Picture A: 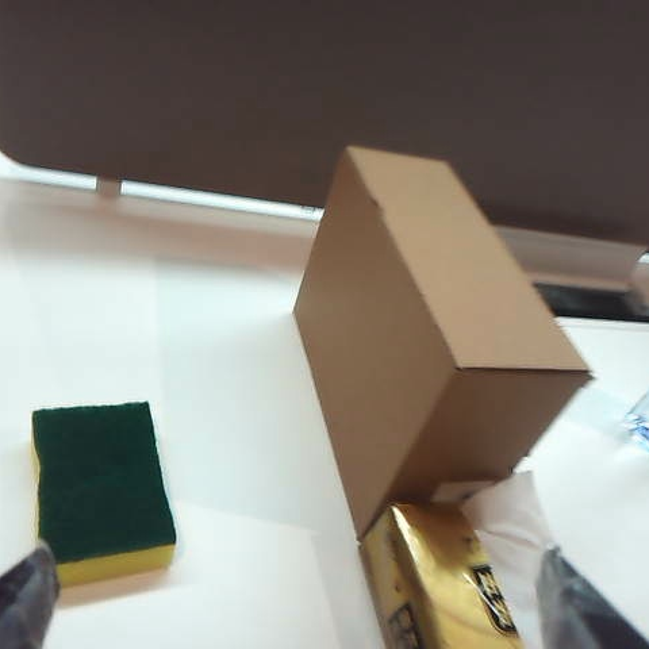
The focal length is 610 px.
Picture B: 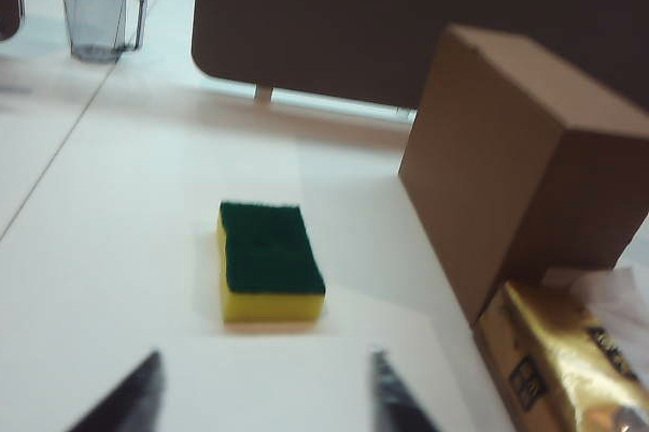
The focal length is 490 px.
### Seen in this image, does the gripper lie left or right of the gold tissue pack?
left

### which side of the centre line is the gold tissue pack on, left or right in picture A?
right

